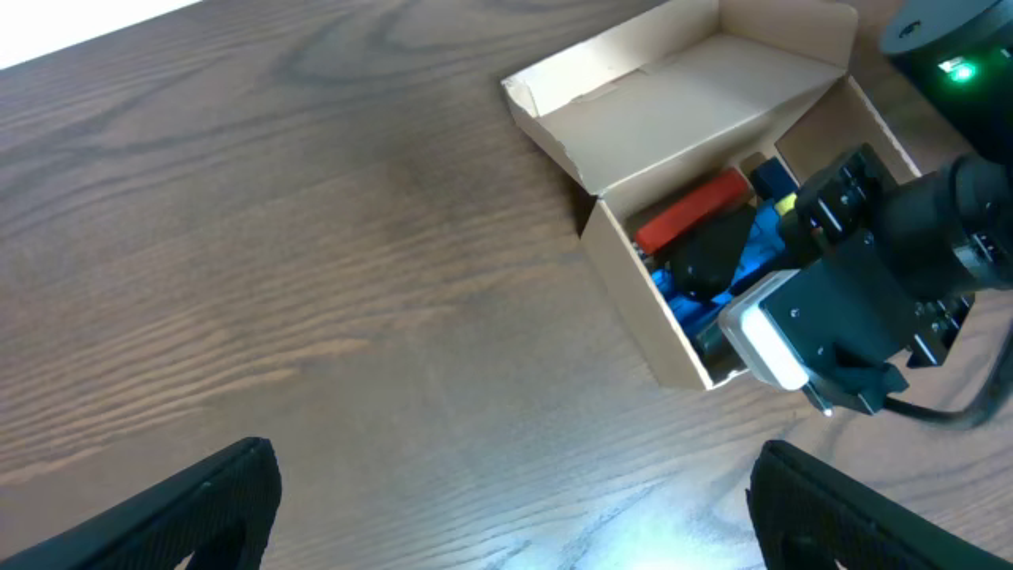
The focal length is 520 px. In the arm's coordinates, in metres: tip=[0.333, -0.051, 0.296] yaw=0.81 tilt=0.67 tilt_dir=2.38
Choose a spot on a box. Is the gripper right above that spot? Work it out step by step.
Box: at (713, 84)
Where the gripper would land: (508, 414)
Error right in the image ≈ 0.148 m
Error up in the image ≈ 0.236 m
Image right, in the arm's axes = (cos(yaw), sin(yaw)) = (cos(0.81), sin(0.81)) = (0.689, 0.724)
Image up, in the arm's axes = (-sin(yaw), cos(yaw)) = (-0.724, 0.689)
Move = error right × image right + error up × image up = 0.148 × (0.689, 0.724) + 0.236 × (-0.724, 0.689) = (-0.069, 0.270) m
New position = tip + move = (0.333, -0.051) + (-0.069, 0.270) = (0.264, 0.219) m
Distance to move = √((-0.069)² + 0.270²) = 0.279 m
Lined up (within 0.02 m)? 0.279 ≥ 0.02, so no
